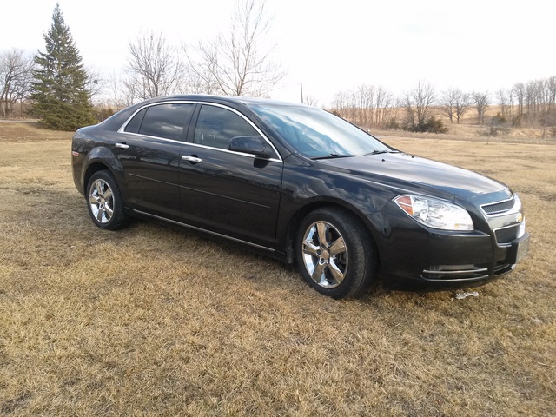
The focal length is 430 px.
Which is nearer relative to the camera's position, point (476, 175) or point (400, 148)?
point (476, 175)

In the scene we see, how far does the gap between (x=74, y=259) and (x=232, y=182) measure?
5.42 ft

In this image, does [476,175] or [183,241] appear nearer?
[476,175]

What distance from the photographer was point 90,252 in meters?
4.10

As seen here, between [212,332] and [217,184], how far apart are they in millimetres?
1428

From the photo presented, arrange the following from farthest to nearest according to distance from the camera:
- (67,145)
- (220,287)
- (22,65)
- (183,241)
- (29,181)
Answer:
(22,65)
(67,145)
(29,181)
(183,241)
(220,287)

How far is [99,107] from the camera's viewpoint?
4666 centimetres

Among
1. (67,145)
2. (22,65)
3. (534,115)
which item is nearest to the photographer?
(67,145)

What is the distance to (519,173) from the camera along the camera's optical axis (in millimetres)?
11609

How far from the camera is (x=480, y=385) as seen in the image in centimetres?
229

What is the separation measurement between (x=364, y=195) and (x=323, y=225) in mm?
401

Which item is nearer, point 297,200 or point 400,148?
point 297,200

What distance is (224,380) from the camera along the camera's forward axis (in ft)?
7.39

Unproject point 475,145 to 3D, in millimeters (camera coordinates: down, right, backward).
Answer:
(-4078, 12796, -27531)

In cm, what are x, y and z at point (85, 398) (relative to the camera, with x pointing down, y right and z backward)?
(94, -95, -210)

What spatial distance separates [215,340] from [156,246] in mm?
1998

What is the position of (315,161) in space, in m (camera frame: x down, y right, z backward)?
(-0.37, 0.30, -3.37)

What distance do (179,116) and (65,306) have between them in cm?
208

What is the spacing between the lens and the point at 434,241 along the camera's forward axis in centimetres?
277

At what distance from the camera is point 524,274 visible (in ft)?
12.7

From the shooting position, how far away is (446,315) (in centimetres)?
305

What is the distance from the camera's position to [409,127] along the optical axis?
60406mm

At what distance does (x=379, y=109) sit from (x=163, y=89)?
208 feet
